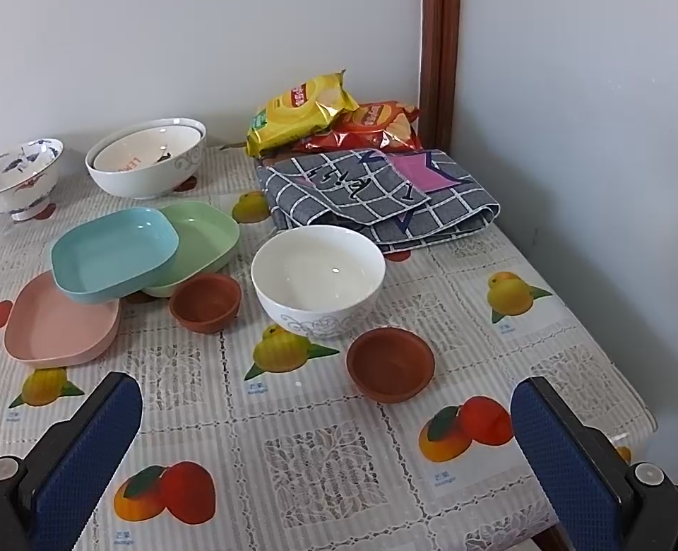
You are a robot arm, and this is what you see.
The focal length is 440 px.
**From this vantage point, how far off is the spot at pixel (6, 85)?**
54.1 centimetres

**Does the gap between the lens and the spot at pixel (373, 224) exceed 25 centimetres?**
Yes

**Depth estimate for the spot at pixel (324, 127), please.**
62.4 centimetres

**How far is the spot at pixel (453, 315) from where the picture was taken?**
43.0 centimetres

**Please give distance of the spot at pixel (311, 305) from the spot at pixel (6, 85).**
66.7 centimetres

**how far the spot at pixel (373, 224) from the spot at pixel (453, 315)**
14.6 centimetres

